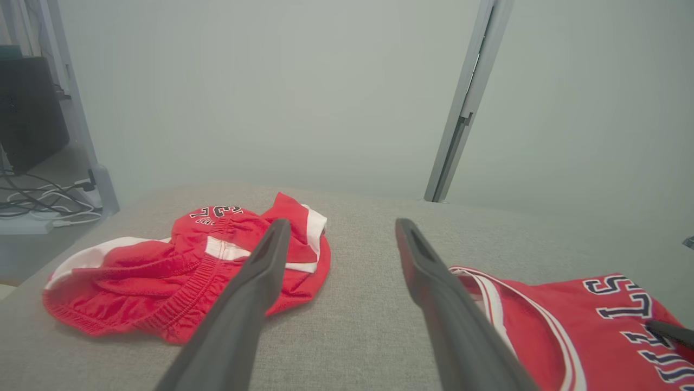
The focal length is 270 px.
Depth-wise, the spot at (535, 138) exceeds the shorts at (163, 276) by 47.9 centimeters.
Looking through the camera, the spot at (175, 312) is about 19.1 centimeters away.
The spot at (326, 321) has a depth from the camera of 22.7 centimeters.
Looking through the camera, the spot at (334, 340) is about 21.4 centimeters away.
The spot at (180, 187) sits 44.8 centimeters from the camera.
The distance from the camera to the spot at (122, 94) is 63.2 centimeters.
